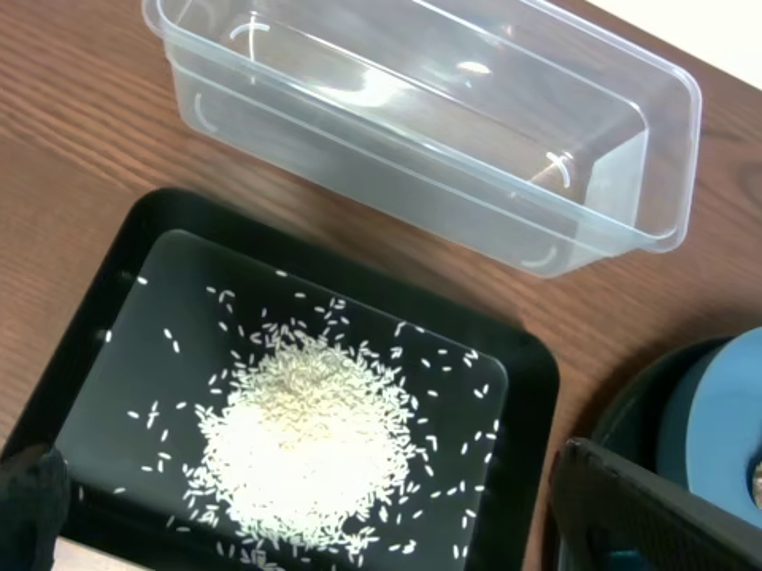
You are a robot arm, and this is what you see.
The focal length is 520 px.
<question>If someone blew on the blue plate at <740, 410> from the side facing the middle of the photo, which way would it drift in the image, right or left?</question>
<answer>Right.</answer>
<question>To centre the blue plate at <740, 410> in the photo, should the camera be panned right or left?</question>
<answer>Right.</answer>
